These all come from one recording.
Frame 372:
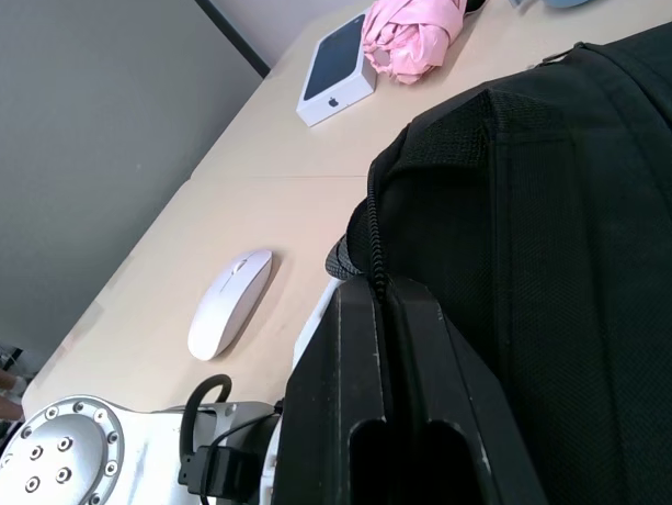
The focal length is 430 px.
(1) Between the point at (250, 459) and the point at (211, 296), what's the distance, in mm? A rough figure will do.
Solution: Around 235 millimetres
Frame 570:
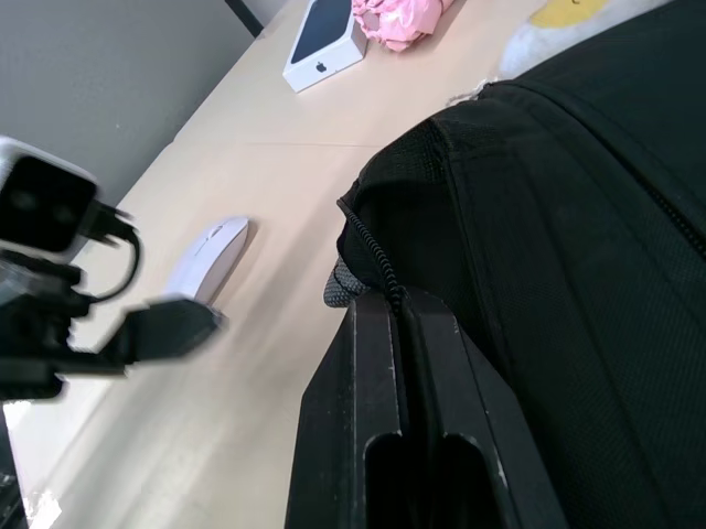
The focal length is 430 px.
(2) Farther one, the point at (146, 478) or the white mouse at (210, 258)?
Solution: The white mouse at (210, 258)
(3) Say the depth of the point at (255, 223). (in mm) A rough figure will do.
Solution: Around 376 millimetres
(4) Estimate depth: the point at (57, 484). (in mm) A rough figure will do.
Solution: Around 313 millimetres
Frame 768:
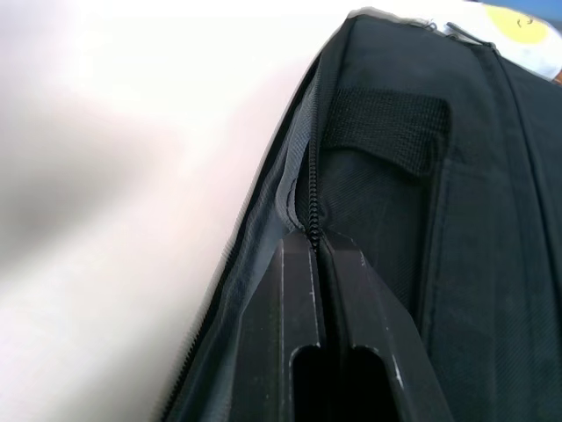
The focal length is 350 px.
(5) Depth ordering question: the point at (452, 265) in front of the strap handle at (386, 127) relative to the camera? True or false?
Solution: True
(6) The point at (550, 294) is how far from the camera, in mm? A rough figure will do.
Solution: Around 105 millimetres
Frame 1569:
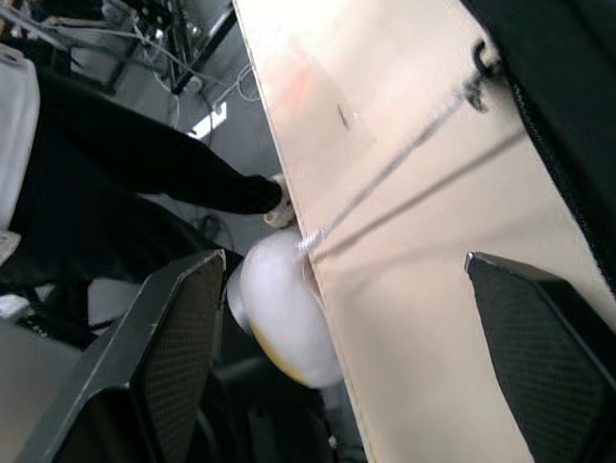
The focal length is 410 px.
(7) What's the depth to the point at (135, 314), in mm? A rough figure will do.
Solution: Around 68 millimetres
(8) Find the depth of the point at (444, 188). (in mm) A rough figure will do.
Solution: Around 111 millimetres
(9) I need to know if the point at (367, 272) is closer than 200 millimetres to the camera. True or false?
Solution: True
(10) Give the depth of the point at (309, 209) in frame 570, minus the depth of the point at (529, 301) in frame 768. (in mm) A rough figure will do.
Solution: 240 millimetres
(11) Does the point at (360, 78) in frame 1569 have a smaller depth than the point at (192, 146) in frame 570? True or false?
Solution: True
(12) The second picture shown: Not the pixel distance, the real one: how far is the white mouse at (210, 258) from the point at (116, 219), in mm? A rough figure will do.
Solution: Around 141 millimetres
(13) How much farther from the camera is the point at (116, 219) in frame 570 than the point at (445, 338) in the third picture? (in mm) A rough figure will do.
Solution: 140 millimetres
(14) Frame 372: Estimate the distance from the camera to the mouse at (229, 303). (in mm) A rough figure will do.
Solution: Around 365 millimetres
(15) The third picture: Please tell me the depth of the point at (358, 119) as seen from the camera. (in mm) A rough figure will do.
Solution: Around 126 millimetres
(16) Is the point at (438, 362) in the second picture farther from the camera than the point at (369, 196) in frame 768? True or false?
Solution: False
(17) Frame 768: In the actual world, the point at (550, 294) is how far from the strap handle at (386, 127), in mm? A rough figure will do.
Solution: Around 74 millimetres
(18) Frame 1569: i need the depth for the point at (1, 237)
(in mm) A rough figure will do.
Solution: Around 540 millimetres
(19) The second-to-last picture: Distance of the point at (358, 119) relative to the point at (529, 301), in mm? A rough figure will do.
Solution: Around 80 millimetres
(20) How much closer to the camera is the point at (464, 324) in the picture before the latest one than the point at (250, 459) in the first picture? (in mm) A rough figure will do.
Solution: 81 millimetres
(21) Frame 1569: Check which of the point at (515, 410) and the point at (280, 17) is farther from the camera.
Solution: The point at (280, 17)
